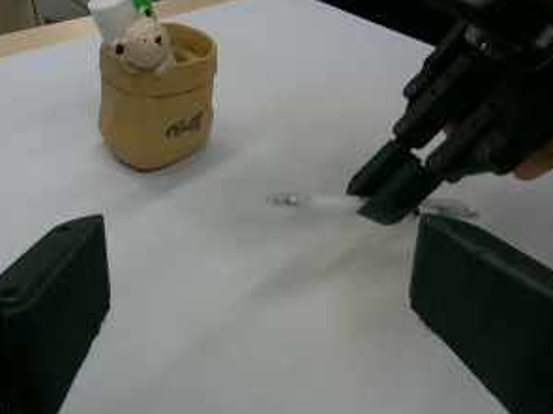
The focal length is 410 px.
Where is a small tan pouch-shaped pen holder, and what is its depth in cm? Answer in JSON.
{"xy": [154, 109], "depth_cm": 25.9}
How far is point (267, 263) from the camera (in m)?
0.246
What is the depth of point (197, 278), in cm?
23.3
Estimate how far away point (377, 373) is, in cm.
20.3
